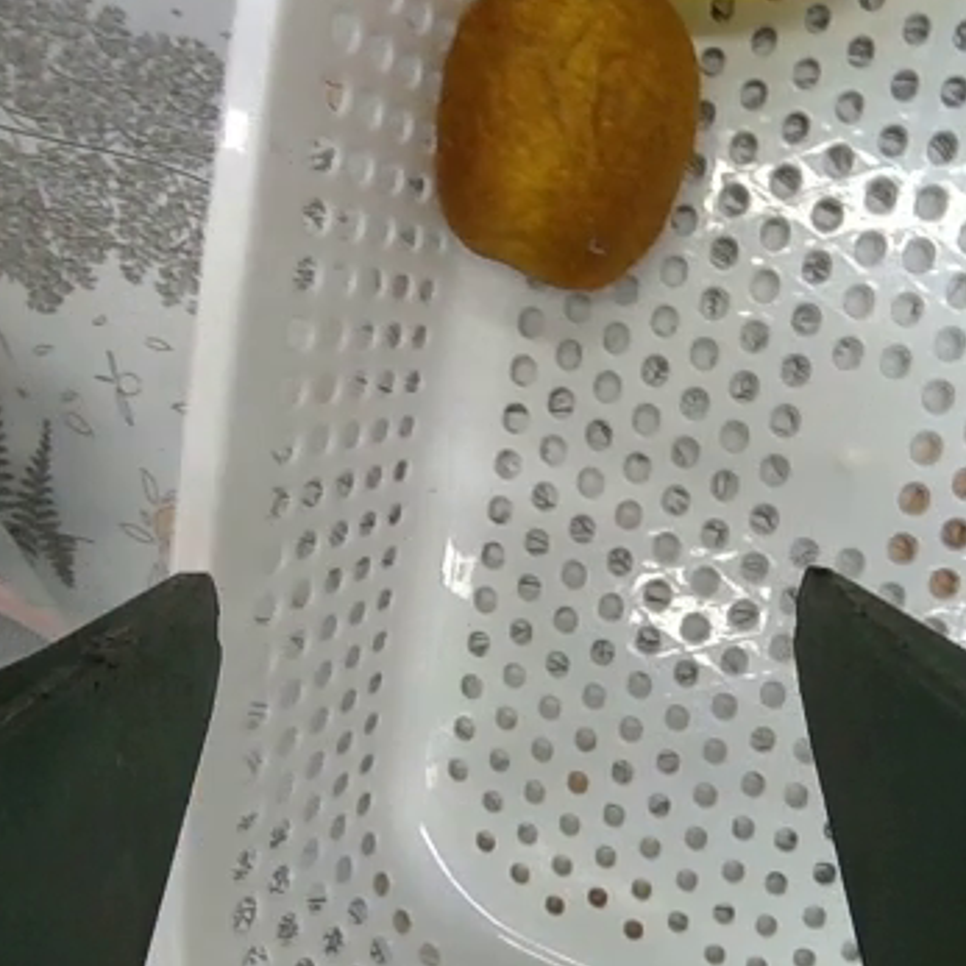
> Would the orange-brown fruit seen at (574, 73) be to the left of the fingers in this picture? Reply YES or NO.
NO
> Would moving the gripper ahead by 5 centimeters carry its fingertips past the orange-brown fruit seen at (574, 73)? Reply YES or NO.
NO
